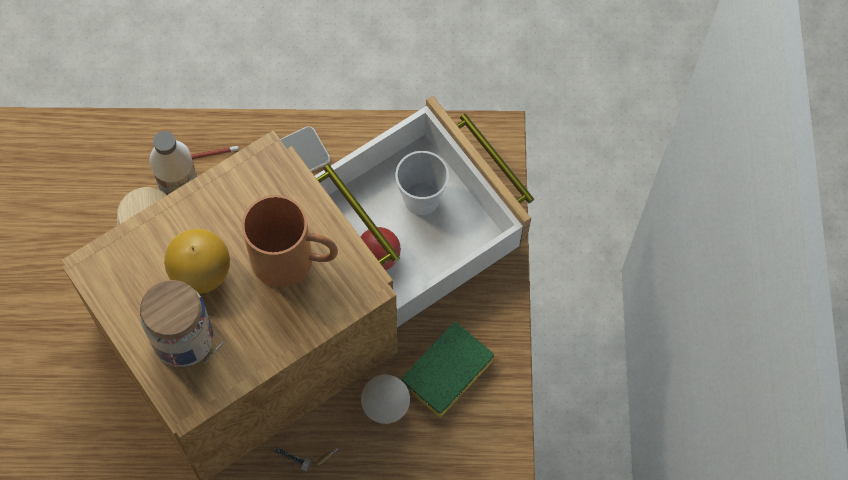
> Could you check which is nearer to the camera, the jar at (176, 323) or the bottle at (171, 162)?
The jar.
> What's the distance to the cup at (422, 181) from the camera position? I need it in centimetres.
216cm.
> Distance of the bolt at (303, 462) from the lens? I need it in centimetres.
202cm.
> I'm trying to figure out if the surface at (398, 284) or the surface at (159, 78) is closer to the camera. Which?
The surface at (398, 284).
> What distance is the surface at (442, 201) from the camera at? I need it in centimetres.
216cm.
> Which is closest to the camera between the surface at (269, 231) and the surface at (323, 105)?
The surface at (269, 231).
